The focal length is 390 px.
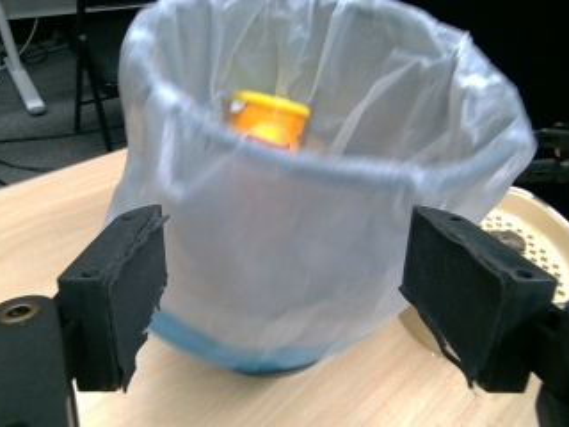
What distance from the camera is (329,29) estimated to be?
31.8 centimetres

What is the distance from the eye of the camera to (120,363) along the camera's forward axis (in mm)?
70

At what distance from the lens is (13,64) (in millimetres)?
1654

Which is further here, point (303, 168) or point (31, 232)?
point (31, 232)

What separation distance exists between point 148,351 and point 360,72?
317 mm

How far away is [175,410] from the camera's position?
32.9 cm

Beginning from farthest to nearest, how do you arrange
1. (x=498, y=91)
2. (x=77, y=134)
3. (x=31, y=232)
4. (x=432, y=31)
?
(x=77, y=134), (x=31, y=232), (x=432, y=31), (x=498, y=91)

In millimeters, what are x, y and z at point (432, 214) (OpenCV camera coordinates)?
(37, 0, 100)

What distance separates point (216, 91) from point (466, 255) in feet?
0.897

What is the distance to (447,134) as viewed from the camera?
27.6 cm

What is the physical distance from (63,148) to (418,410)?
1525mm

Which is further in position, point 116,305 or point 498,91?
point 498,91

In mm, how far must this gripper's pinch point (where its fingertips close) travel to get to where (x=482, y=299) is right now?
53

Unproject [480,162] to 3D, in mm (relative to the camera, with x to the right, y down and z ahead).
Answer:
(94, -24, 192)

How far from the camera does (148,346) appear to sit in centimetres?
36.3

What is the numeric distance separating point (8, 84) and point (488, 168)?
6.855 ft

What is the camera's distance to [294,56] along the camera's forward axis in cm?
32.9

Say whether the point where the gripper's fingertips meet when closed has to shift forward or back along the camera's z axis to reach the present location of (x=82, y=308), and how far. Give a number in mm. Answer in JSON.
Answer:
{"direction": "back", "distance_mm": 48}

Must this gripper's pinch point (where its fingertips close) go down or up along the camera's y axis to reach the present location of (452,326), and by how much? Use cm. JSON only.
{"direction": "down", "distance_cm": 1.7}

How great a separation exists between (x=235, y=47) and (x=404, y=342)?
0.336m

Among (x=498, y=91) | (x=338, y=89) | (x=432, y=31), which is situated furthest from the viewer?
(x=338, y=89)

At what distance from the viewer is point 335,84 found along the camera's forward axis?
0.338m

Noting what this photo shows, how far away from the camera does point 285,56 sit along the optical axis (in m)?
0.328

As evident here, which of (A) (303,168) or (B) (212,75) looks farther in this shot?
(B) (212,75)

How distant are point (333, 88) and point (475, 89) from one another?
11.9 cm

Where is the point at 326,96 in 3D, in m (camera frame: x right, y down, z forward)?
(0.036, -0.103, 0.344)

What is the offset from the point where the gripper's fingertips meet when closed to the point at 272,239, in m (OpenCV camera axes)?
(-0.006, 0.004, 0.064)
